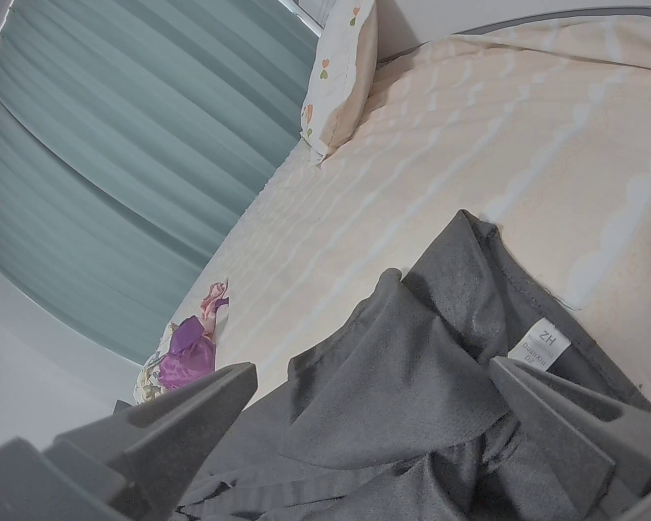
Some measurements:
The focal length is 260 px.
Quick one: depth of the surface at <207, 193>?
1521 mm
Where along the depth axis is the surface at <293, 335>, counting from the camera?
286 mm
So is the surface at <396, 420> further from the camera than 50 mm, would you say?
Yes
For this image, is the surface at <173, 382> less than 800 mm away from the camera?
Yes
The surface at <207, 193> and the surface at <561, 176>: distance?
1705 mm
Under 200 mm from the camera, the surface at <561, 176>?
Yes
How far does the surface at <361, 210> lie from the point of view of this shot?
303 mm
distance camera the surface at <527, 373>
65 mm
